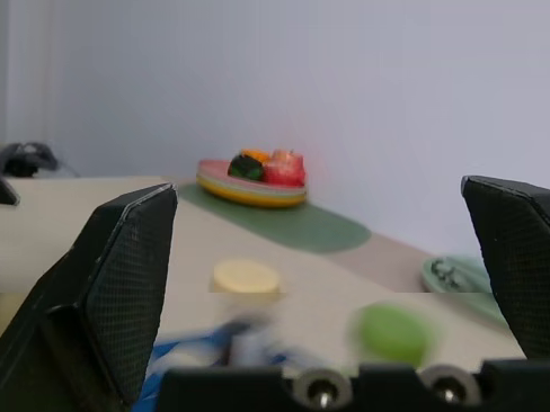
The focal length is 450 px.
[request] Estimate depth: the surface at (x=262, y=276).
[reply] Approximately 216 mm
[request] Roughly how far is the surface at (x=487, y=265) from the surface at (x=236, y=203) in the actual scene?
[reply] Approximately 663 mm
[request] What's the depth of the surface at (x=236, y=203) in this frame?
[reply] Approximately 745 mm
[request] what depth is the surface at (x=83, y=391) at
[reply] Approximately 66 mm
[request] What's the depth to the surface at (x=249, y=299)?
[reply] Approximately 204 mm
